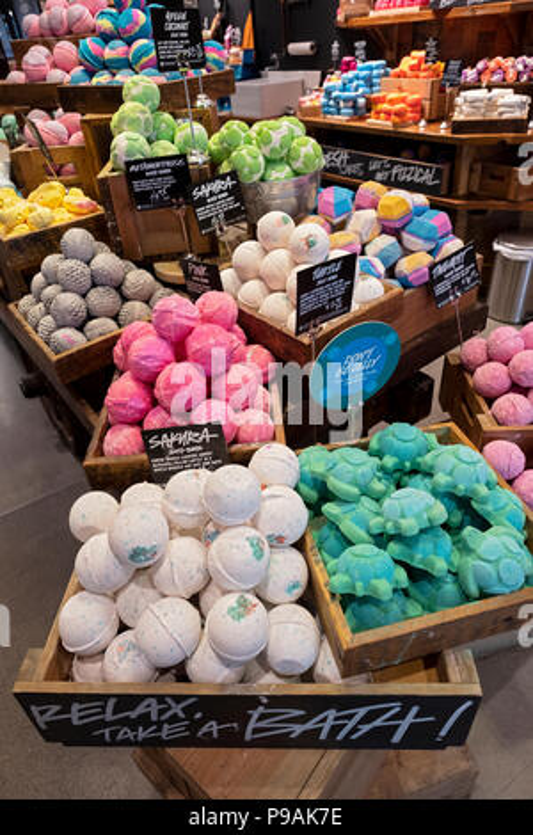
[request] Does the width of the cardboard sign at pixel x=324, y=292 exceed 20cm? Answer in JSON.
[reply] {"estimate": false}
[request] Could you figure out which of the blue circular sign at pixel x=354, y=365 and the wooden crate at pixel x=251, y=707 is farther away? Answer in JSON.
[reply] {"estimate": "blue circular sign"}
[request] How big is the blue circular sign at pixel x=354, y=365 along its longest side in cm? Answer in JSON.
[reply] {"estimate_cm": 16.8}
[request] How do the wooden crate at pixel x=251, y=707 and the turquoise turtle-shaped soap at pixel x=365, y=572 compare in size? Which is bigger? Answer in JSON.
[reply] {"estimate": "wooden crate"}
